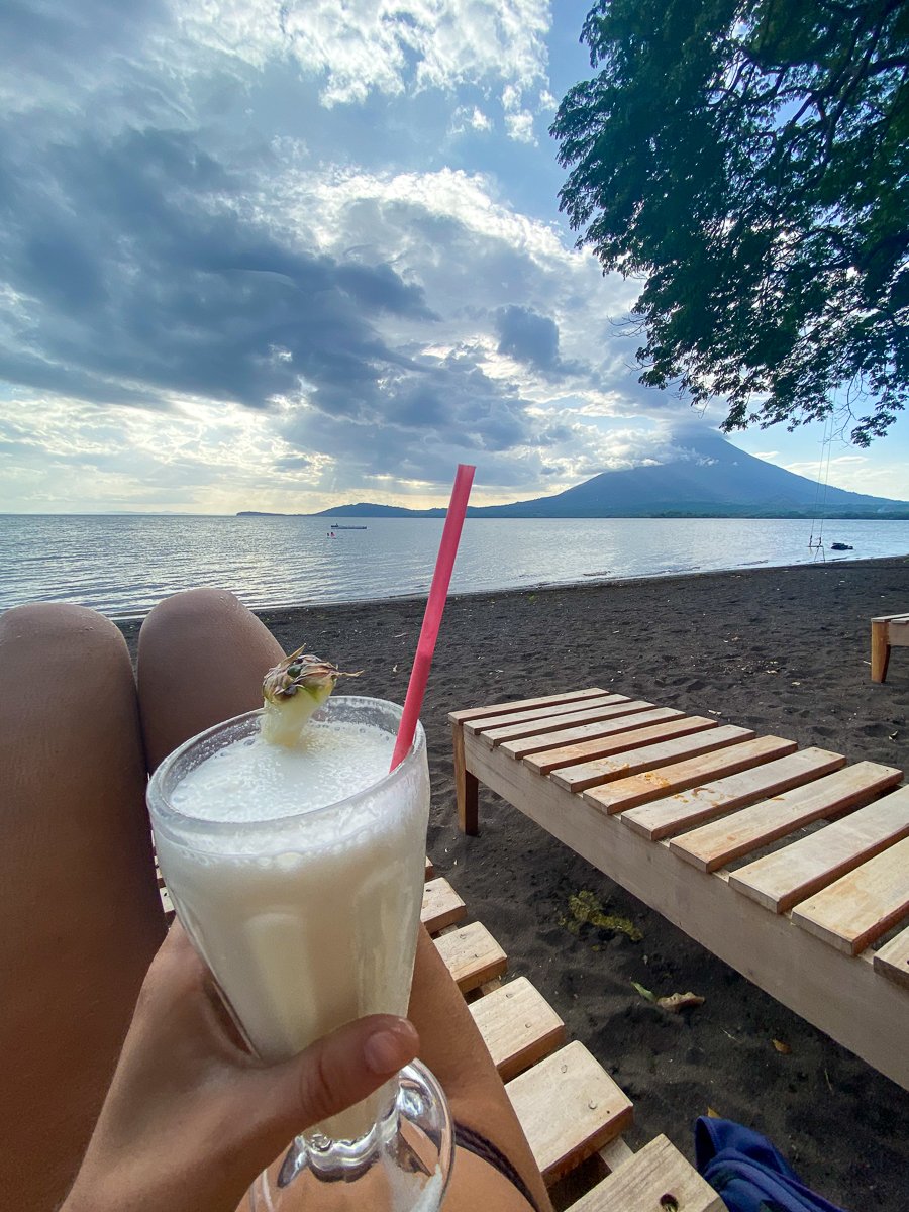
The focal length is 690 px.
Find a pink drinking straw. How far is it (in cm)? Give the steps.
Location: (434, 611)
Edge pixels: (393, 769), (466, 463)
Apparent size = sqrt((466 - 393)^2 + (769 - 463)^2) = 315 px
Actual size: about 10.0 cm
Distance = focal length * actual size / apparent size = 690 * 10.0 / 315 = 21.9 cm
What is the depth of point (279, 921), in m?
0.20
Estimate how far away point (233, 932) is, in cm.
20.3
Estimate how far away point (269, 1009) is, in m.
0.21
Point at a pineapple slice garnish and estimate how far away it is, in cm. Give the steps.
Location: (296, 695)
Edge pixels: (265, 739), (321, 660)
Apparent size = sqrt((321 - 265)^2 + (739 - 660)^2) = 97 px
Actual size: about 3.3 cm
Distance = focal length * actual size / apparent size = 690 * 3.3 / 97 = 23.5 cm
